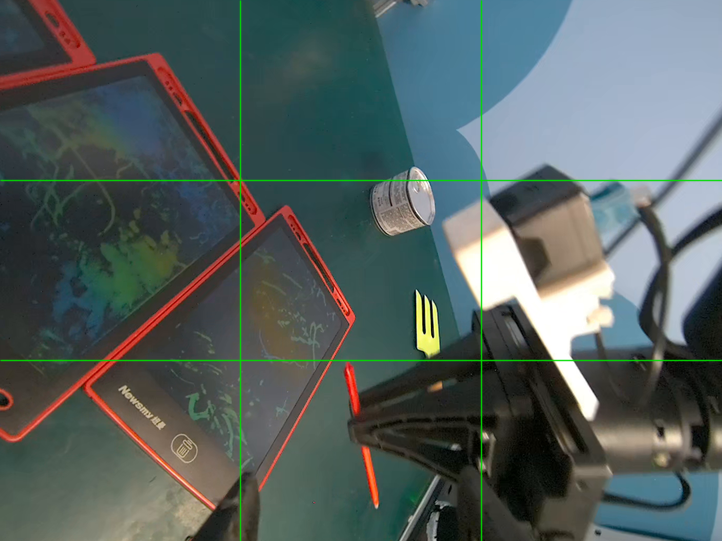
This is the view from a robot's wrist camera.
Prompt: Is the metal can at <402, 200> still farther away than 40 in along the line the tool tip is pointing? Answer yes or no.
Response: No.

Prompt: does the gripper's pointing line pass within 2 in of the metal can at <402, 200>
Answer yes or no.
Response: No.

